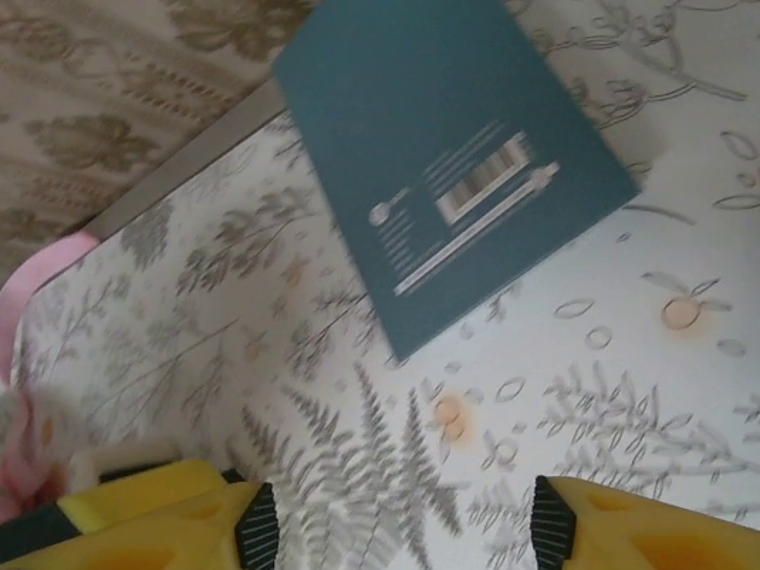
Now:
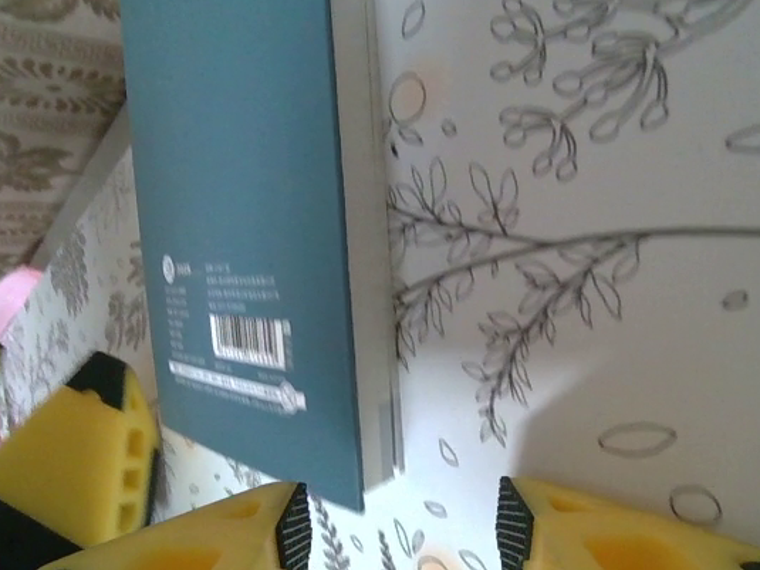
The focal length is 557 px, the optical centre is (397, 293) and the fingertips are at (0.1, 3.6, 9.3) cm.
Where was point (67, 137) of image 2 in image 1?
[165, 133]
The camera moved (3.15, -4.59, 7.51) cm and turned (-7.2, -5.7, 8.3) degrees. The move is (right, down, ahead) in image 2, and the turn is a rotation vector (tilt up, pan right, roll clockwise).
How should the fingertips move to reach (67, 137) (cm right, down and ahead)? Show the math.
Same point in image 1: (165, 133)
Lens distortion: small
Corrected for the turn = (165, 133) rotated by (7.2, 5.7, -8.3) degrees = (194, 94)
Disparity in x = 194 - 67 = 127 px
Pixels from centre = 194 - 397 = -203 px
Depth = (focal length * move right - pixels from centre * move ahead) / disparity = (557 * 3.15 - (-203) * 7.51) / 127 = (1754.55 - (-1524.53)) / 127 = 3279.08 / 127 = 25.8 cm
Right of the camera ≈ -15.6 cm
Down from the camera ≈ -7.3 cm
Offset = (right, down, depth) - fingertips = (-15.6, -7.3, 25.8) - (0.1, 3.6, 9.3) = (-15.7, -10.9, 16.5) cm
If I closed now, would that point be between the fingertips? no
